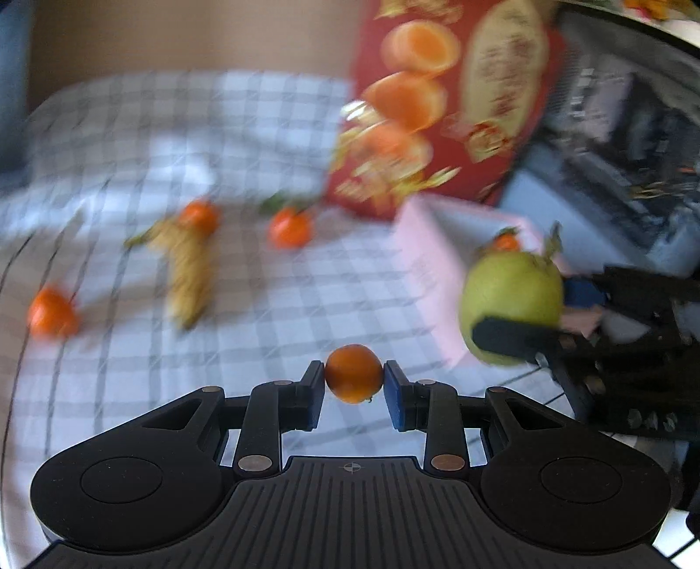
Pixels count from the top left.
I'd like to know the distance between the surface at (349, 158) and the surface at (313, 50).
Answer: It comes to 15.8 cm.
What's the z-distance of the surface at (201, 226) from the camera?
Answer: I'd say 31.6 cm.
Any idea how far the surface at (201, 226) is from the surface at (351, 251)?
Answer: Close to 17.0 cm.
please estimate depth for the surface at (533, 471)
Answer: Around 5.3 cm.
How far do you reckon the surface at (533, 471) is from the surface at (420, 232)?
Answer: That's roughly 30.9 cm.
